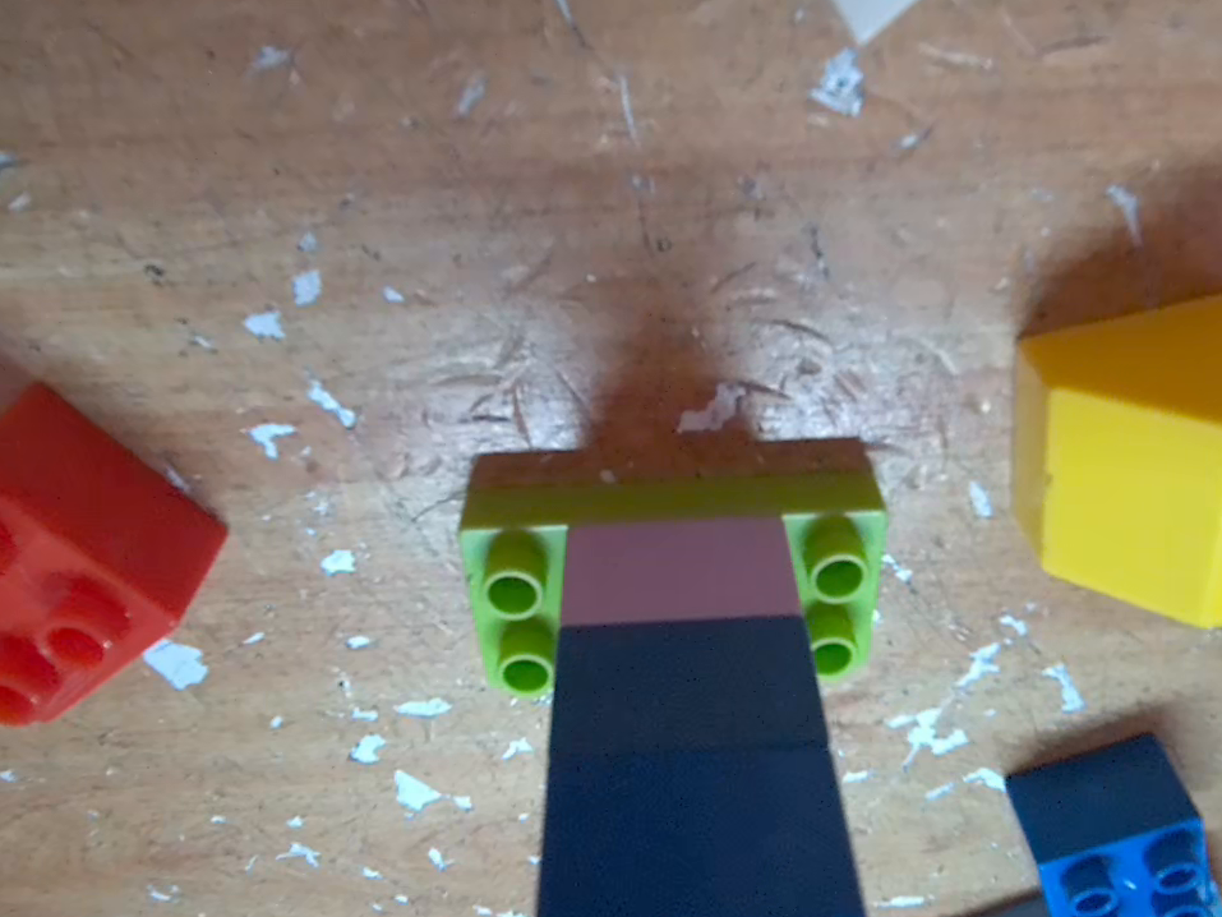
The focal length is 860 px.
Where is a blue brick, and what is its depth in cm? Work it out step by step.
Position in the image: (713, 685)
Edge pixels: (555, 687), (818, 684)
Size in pixels = √((818 − 555)² + (687 − 684)²) = 263 px
Actual size ≈ 3.1 cm
Depth = focal length × actual size ÷ size in pixels = 860 × 3.1 ÷ 263 = 10.1 cm
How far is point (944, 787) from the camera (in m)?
0.180
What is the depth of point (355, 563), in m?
0.137
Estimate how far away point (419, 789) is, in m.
0.170
